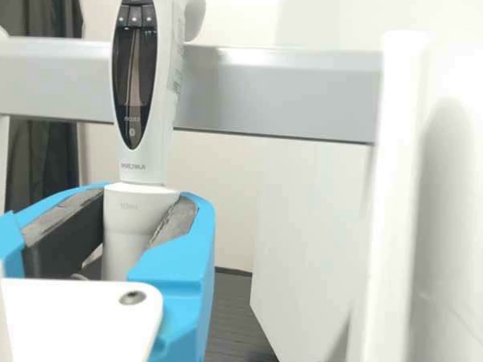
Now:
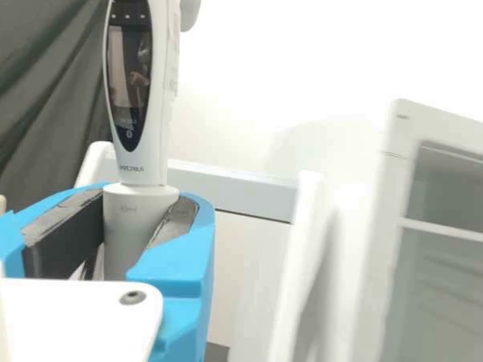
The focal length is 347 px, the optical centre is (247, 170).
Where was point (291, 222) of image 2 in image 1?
[372, 142]
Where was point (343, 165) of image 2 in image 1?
[466, 14]
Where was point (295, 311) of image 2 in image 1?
[400, 314]
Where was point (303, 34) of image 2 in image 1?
out of view
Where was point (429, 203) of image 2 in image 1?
out of view
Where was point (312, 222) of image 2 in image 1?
[417, 138]
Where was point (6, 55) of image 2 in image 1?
out of view
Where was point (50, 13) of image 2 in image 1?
out of view
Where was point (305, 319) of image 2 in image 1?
hidden
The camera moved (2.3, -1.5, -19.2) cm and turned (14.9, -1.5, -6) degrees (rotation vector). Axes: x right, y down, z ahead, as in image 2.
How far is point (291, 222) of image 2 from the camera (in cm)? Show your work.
Match in image 1: (372, 142)
Lens distortion: small
Corrected for the turn = (372, 142) rotated by (-14.9, 1.5, 6) degrees = (382, 247)
Shift in x = 382 - 291 = 91 px
Pixels from centre = 382 - 247 = 135 px
Depth = (focal length · move right - pixels from centre · move ahead) / shift = (347 · 2.3 - 135 · (-19.2)) / 91 = (798.1 - (-2592)) / 91 = 3390.1 / 91 = 37.3 cm
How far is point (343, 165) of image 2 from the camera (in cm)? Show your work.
Match in image 1: (466, 14)
Lens distortion: small
Corrected for the turn = (466, 14) rotated by (-14.9, 1.5, 6) degrees = (473, 134)
Shift in x = 473 - 343 = 130 px
Pixels from centre = 473 - 247 = 226 px
Depth = (focal length · move right - pixels from centre · move ahead) / shift = (347 · 2.3 - 226 · (-19.2)) / 130 = (798.1 - (-4339.2)) / 130 = 5137.3 / 130 = 39.5 cm
